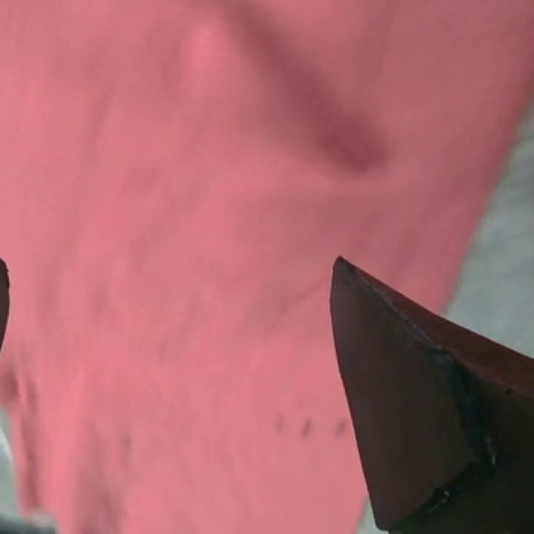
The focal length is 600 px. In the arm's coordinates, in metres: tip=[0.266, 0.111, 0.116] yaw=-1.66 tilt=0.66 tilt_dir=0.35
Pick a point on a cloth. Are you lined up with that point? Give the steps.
Cloth: at (167, 76)
Going straight down, the gripper lands at: (256, 177)
Error right in the image ≈ -0.038 m
Error up in the image ≈ 0.040 m
Image right, in the arm's axes = (cos(yaw), sin(yaw)) = (cos(-1.66), sin(-1.66)) = (-0.089, -0.996)
Image up, in the arm's axes = (-sin(yaw), cos(yaw)) = (0.996, -0.089)
Move = error right × image right + error up × image up = -0.038 × (-0.089, -0.996) + 0.040 × (0.996, -0.089) = (0.043, 0.034) m
New position = tip + move = (0.266, 0.111) + (0.043, 0.034) = (0.309, 0.145) m
Length of the move = √(0.043² + 0.034²) = 0.055 m
Lined up (within 0.02 m)? 0.055 ≥ 0.02, so no
